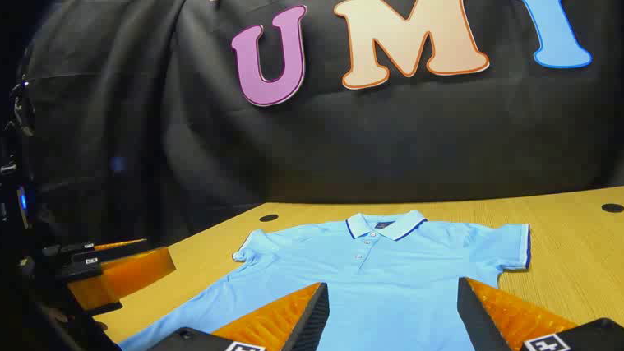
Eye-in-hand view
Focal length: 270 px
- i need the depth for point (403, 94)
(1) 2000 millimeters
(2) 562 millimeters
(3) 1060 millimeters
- 2
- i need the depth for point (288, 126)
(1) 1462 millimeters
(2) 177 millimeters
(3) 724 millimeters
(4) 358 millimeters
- 3
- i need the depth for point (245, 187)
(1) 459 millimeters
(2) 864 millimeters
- 2
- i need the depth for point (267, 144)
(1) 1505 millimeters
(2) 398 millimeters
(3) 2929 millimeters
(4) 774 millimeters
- 4
